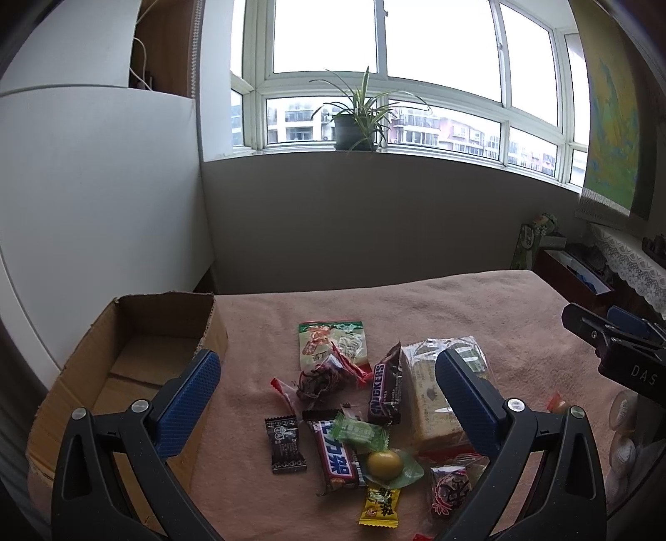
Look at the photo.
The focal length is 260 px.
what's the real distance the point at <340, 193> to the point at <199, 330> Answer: Approx. 56.1 cm.
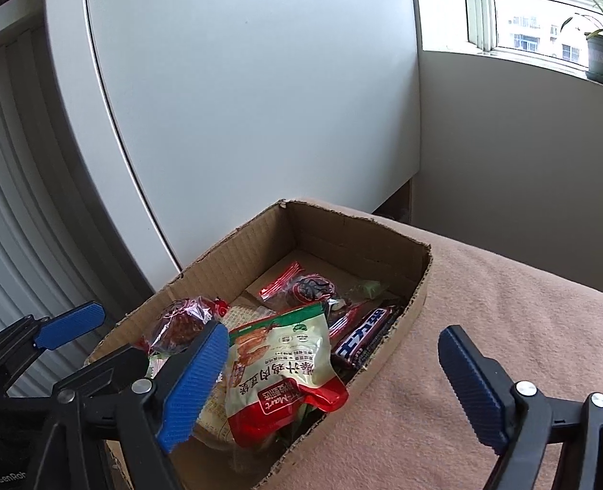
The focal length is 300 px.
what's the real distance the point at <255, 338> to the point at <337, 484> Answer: Approx. 11.7 cm.
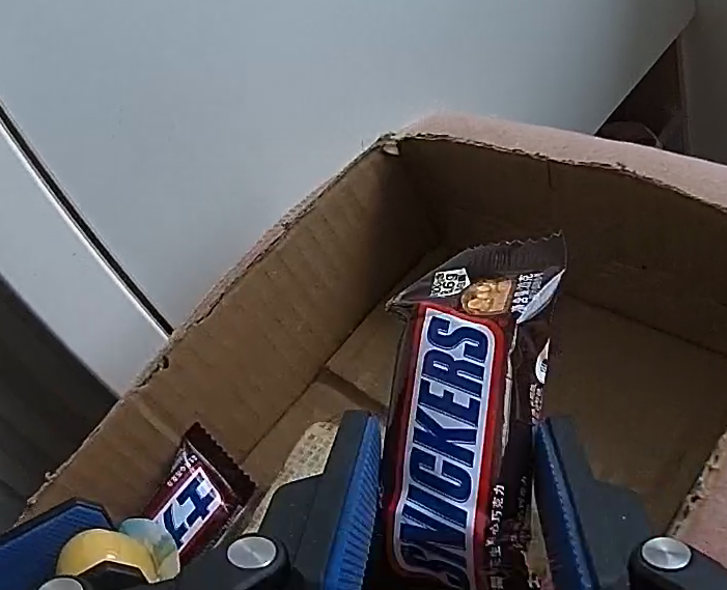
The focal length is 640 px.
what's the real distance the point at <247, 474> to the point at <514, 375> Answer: Approx. 16.4 cm.
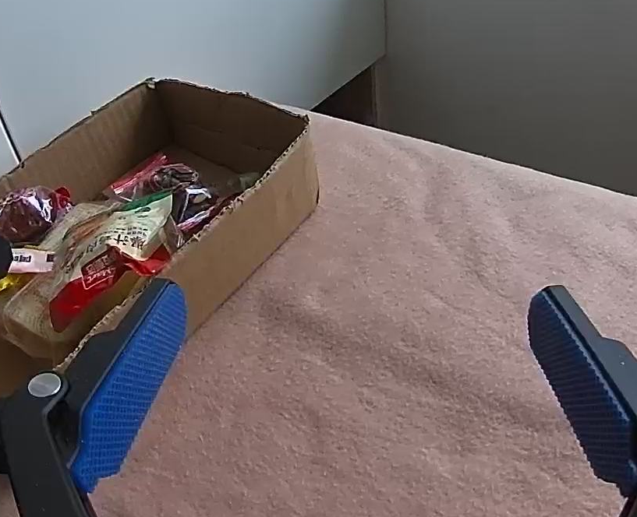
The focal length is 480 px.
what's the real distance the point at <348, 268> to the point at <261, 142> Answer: Approx. 10.7 cm.
